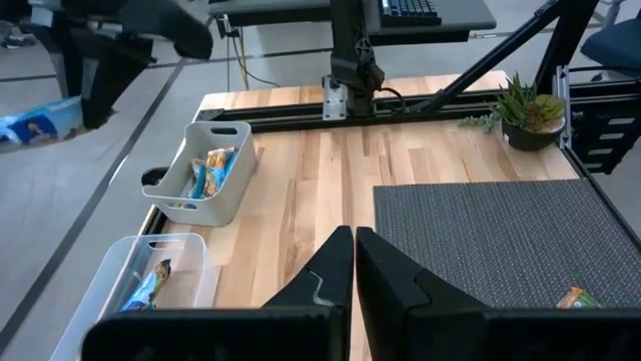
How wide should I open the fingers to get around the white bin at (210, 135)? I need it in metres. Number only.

0.220

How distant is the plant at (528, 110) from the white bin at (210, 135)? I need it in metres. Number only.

0.592

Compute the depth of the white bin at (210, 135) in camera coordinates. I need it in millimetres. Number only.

655

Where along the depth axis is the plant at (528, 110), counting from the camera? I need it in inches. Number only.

21.9

